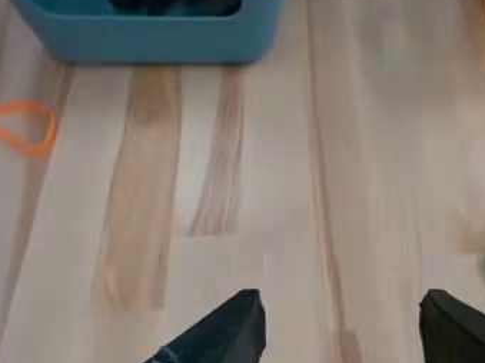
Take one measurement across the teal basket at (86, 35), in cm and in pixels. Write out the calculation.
True size: about 17.5 cm
Edge pixels: (26, 21), (278, 21)
Apparent size = 278 - 26 = 252 px
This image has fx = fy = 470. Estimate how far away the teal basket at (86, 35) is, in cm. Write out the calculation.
Distance from the camera = focal length * true size / apparent size = 470 * 17.5 / 252 = 32.6 cm
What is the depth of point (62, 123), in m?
0.33
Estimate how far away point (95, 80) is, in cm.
35.4
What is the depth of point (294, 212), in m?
0.30
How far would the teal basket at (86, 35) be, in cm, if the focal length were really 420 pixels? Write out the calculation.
Distance from the camera = focal length * true size / apparent size = 420 * 17.5 / 252 = 29.2 cm
